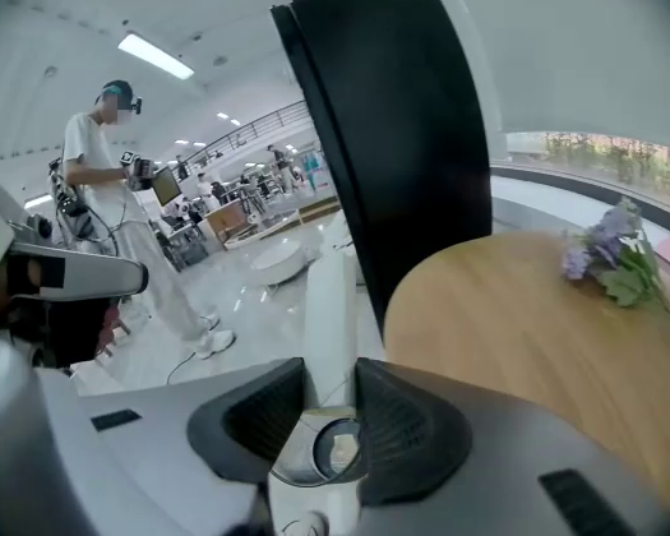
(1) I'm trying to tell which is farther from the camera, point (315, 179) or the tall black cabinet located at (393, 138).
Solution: Point (315, 179), by depth.
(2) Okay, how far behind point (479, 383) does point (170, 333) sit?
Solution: By about 118.2 centimeters.
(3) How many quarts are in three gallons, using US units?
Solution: There are 12 quarts in three US gallons.
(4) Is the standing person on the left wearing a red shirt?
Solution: No, the person on the left is wearing a white shirt.
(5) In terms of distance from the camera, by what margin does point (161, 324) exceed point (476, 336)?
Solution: Roughly 134.3 centimeters.
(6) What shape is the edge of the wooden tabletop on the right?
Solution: The edge of the wooden tabletop is curved and rounded.
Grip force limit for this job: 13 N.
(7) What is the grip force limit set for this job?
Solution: The grip force limit is 13 N.
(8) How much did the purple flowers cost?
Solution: Can't tell from the photo.
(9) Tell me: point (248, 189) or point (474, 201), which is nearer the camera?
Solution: Point (474, 201) is closer.
